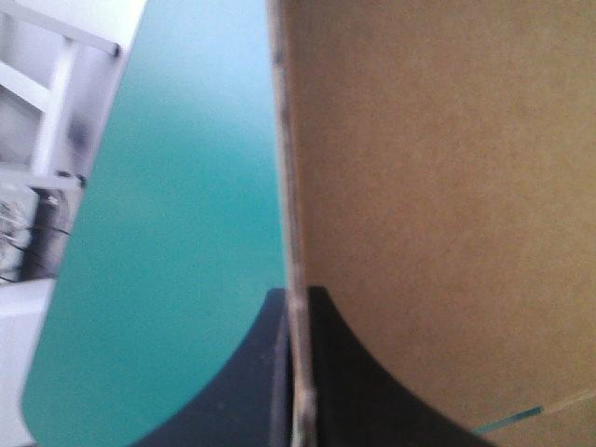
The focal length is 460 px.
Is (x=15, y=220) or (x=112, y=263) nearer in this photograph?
(x=112, y=263)

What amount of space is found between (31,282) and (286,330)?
6.576ft

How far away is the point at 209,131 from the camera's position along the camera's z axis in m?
0.452

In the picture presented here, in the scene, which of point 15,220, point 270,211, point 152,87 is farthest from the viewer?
point 15,220

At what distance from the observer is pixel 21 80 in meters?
1.925

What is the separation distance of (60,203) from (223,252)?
187.5 cm

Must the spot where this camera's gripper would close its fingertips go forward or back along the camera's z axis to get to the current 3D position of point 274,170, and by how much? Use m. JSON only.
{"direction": "forward", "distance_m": 0.285}

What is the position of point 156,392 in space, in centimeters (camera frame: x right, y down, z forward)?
(-14.1, 19.7, 47.6)

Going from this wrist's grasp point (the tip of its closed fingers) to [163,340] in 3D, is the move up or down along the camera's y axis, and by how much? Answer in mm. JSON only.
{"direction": "down", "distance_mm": 112}

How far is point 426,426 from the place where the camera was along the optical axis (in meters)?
0.061

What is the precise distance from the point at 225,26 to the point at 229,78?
0.169ft

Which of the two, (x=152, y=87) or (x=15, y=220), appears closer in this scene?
(x=152, y=87)

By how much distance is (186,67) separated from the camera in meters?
0.474

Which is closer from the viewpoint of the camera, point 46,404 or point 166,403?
point 166,403

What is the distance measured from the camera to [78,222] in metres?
0.567

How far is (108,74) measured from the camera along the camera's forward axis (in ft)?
6.128

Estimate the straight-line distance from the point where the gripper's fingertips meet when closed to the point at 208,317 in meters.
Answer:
0.342

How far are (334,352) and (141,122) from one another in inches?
18.72

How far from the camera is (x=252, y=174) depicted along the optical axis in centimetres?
41.9

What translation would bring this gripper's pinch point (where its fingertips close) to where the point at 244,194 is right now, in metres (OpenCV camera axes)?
(-0.047, -0.037, 0.304)

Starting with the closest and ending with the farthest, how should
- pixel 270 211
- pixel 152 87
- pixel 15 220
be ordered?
pixel 270 211 < pixel 152 87 < pixel 15 220

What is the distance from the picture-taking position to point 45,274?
203.8cm

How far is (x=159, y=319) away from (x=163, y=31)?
0.305 meters

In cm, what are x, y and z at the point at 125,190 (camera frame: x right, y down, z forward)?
(-19.0, -1.1, 51.9)

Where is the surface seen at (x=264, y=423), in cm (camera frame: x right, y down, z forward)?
(-0.4, 3.0, 6.3)

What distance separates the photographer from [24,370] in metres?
1.377

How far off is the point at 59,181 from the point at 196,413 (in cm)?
201.9
